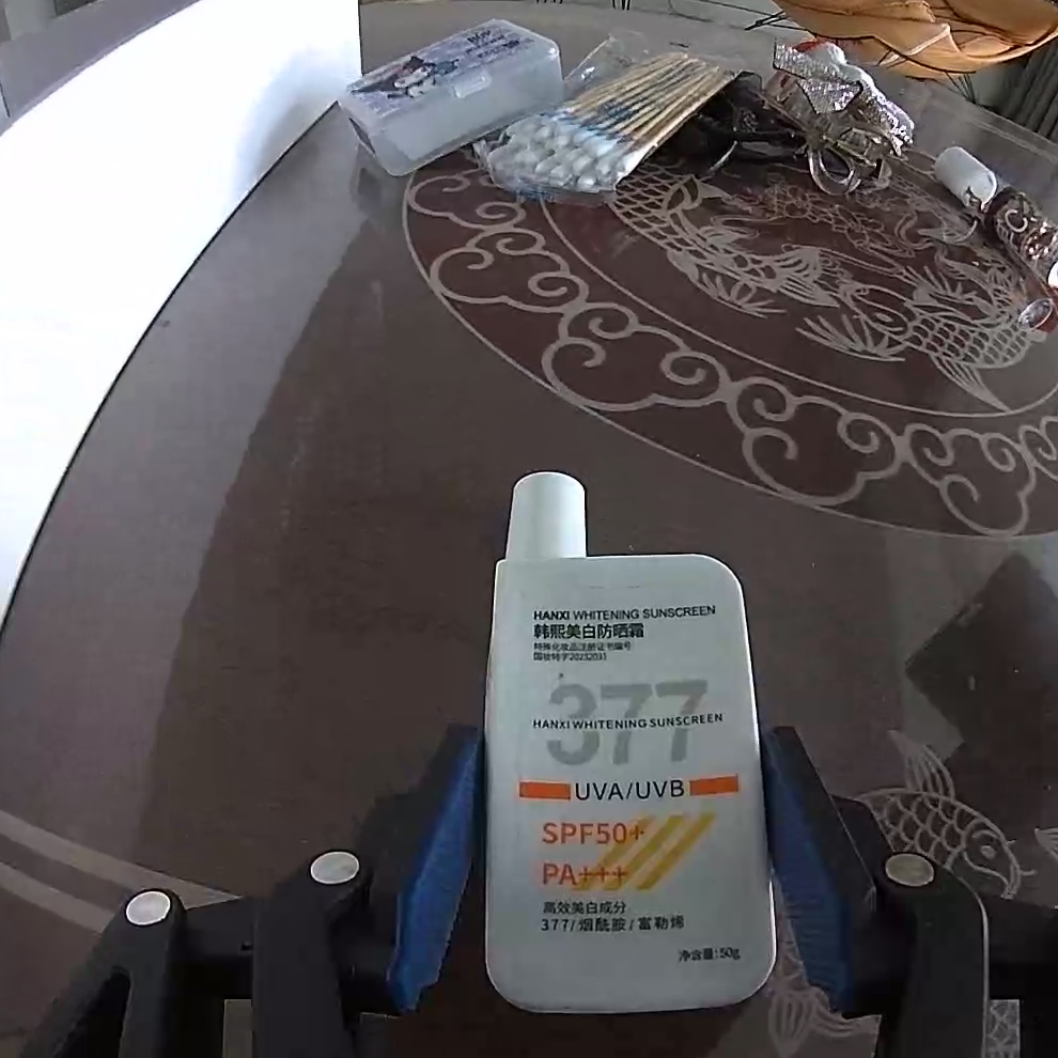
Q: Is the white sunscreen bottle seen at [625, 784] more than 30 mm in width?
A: Yes
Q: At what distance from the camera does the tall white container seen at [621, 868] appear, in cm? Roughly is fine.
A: 10 cm
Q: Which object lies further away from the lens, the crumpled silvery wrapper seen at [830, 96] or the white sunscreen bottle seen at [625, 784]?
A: The crumpled silvery wrapper
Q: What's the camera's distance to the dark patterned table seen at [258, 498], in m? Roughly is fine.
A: 0.15 m
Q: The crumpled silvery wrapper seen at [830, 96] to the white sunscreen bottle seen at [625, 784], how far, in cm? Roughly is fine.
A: 30 cm
